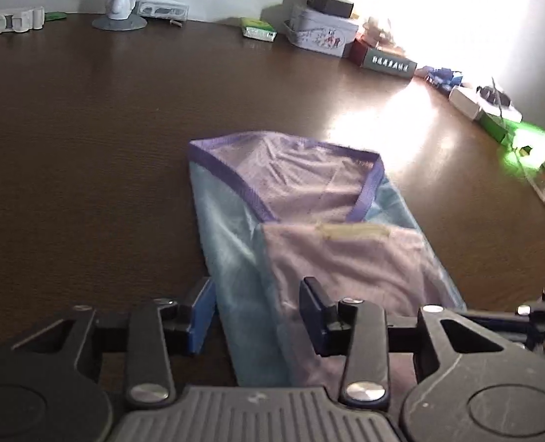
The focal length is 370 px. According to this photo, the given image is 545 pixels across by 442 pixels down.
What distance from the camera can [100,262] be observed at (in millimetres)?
183

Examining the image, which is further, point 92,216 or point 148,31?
point 148,31

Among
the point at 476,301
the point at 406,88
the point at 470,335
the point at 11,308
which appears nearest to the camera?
the point at 470,335

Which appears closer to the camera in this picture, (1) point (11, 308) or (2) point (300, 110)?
(1) point (11, 308)

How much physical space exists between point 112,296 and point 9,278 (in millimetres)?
60

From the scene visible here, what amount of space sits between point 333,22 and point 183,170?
16.43 inches

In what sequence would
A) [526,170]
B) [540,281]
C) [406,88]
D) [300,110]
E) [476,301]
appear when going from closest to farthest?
[476,301] → [540,281] → [300,110] → [526,170] → [406,88]

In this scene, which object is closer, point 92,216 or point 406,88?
point 92,216

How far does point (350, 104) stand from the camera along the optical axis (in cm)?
41.7

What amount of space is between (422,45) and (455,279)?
22.96 inches

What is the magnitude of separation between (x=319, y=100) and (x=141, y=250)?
28.5cm

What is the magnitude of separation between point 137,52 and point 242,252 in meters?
0.33

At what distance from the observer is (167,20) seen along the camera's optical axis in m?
0.51

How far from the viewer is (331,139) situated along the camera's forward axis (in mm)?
341

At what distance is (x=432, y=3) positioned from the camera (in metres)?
0.58

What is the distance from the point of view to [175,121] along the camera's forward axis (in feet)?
0.98

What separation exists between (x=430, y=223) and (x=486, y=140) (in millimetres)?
287

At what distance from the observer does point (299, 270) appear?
18.3 cm

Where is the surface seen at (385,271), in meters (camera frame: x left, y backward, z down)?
(-0.059, -0.186, 0.027)

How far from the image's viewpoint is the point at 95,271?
0.584 ft

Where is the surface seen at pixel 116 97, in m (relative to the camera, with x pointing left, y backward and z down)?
(0.145, -0.308, -0.113)

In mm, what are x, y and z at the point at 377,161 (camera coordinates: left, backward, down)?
(-89, -302, -49)

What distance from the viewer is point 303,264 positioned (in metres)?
0.18
